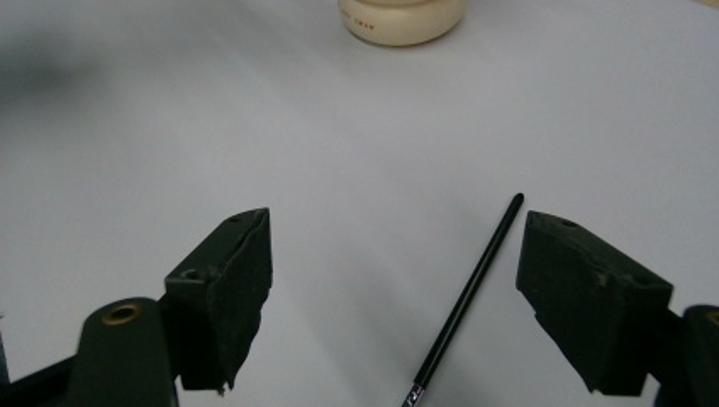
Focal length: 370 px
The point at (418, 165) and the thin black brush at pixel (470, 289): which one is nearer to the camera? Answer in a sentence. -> The thin black brush at pixel (470, 289) is nearer the lens.
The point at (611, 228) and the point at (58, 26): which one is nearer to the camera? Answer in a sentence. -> The point at (611, 228) is nearer the lens.
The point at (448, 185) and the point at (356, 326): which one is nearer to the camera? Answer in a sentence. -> The point at (356, 326) is nearer the lens.
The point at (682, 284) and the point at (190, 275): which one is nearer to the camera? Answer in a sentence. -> The point at (190, 275) is nearer the lens.
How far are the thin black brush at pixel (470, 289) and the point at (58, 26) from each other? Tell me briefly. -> Estimated: 458 millimeters.
